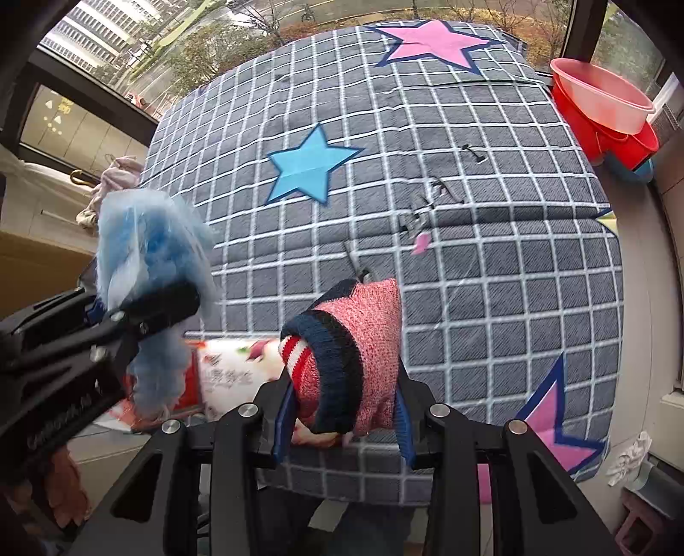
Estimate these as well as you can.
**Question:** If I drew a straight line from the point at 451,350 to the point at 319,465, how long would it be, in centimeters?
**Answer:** 18.4

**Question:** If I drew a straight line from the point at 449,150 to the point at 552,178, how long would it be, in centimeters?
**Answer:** 13.0

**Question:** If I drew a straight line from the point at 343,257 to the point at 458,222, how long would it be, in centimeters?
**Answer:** 12.4

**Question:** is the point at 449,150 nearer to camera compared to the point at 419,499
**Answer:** no

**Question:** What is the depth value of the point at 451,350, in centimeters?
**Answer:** 23.1

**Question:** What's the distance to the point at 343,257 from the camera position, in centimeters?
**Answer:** 27.1

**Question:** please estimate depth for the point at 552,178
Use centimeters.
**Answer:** 21.0

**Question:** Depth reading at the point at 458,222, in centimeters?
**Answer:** 24.1

